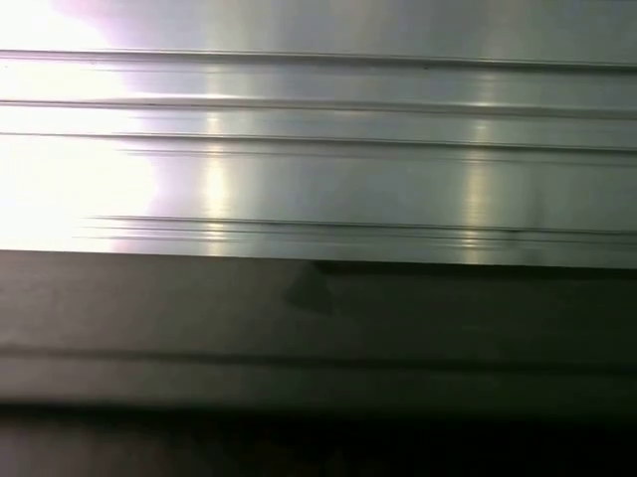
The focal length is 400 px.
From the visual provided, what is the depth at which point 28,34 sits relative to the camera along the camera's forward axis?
7.98 inches

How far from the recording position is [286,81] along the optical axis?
211 mm

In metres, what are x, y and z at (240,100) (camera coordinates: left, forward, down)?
(0.042, 0.215, -0.079)

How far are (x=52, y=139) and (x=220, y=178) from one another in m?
0.099

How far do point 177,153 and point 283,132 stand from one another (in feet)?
0.206

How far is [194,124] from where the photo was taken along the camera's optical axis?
0.219 meters

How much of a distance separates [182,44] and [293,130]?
72mm

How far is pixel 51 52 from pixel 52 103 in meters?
0.028

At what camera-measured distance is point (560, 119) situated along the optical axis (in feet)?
0.695

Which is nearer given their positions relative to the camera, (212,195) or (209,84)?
(209,84)

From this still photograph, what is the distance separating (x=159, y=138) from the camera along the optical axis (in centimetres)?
22.4

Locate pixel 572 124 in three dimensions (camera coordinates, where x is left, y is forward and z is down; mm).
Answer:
(-139, 213, -65)

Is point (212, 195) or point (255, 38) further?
point (212, 195)

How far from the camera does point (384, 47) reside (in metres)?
0.203

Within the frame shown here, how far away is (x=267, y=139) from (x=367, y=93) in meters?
0.061

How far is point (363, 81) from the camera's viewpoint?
0.690ft

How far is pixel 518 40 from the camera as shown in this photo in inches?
7.87

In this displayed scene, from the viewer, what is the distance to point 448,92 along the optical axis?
0.693ft

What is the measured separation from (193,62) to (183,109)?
0.026 metres

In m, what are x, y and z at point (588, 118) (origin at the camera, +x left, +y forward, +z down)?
(-0.147, 0.211, -0.068)
